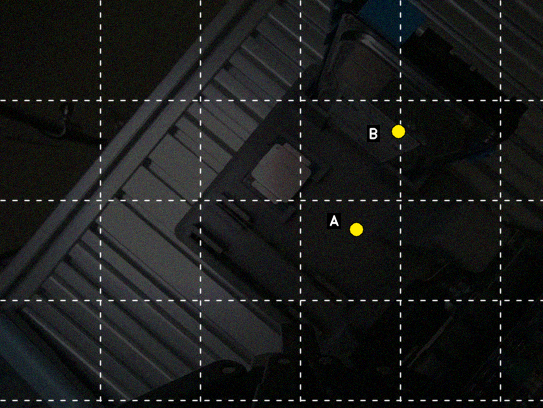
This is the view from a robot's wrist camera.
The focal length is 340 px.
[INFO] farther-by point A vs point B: 9.2 cm
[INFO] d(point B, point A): 11.5 cm
